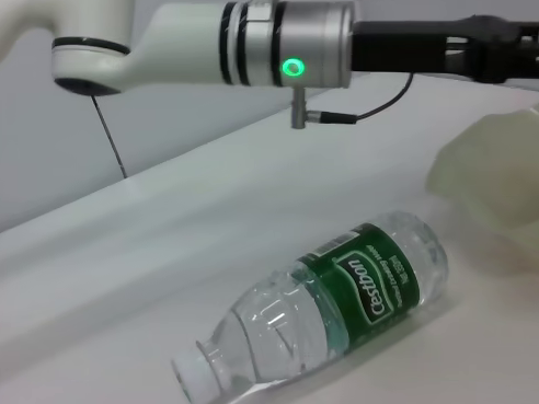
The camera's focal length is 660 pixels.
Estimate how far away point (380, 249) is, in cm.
39.8
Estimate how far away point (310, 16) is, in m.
0.422
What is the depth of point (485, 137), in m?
0.510
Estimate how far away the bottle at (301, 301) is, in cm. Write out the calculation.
True span ≈ 5.9 cm
Edges: (283, 269), (335, 359)
Span in the image = √((335 - 283)² + (359 - 269)²) = 104 px
Depth = focal length · true span / span in the image = 660 · 5.9 / 104 = 37.4 cm
